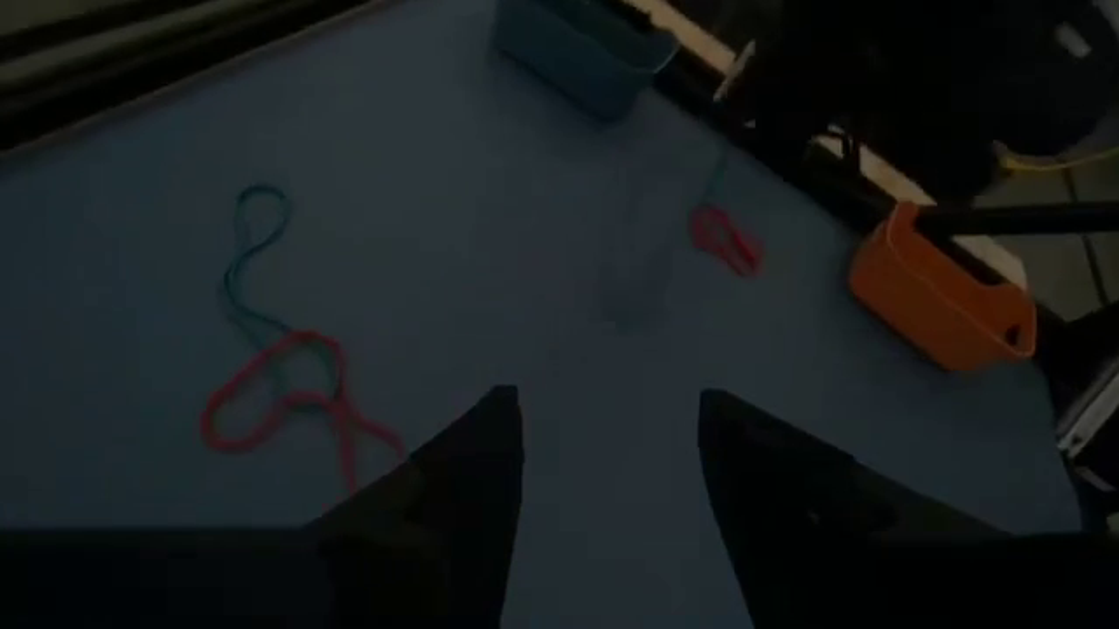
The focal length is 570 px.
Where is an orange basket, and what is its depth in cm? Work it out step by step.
Position in the image: (966, 320)
Endpoints: (868, 239), (1020, 359)
Span in pixels = √((1020 - 868)² + (359 - 239)²) = 194 px
Physical span ≈ 15.2 cm
Depth = focal length · physical span / span in pixels = 570 · 15.2 / 194 = 44.7 cm
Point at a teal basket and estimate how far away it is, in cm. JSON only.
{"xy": [577, 44], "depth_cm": 45.5}
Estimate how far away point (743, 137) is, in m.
0.576
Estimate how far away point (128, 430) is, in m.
0.245
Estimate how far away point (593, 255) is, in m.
0.413
